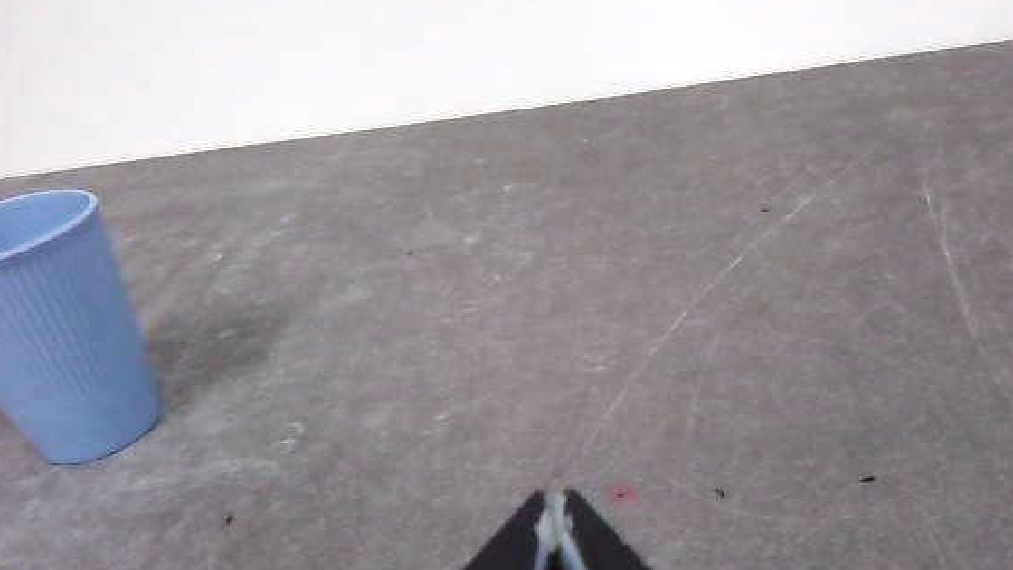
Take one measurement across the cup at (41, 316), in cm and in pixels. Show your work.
Real span: about 12.4 cm
Edge pixels: (7, 200), (85, 460)
Apparent span = sqrt((85 - 7)^2 + (460 - 200)^2) = 271 px
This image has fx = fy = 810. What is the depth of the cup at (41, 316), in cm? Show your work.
Depth = focal length * real span / apparent span = 810 * 12.4 / 271 = 37.1 cm
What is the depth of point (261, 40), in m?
0.729
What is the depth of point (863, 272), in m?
0.414
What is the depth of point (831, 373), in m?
0.348
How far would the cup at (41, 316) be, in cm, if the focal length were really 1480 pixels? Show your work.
Depth = focal length * real span / apparent span = 1480 * 12.4 / 271 = 67.7 cm
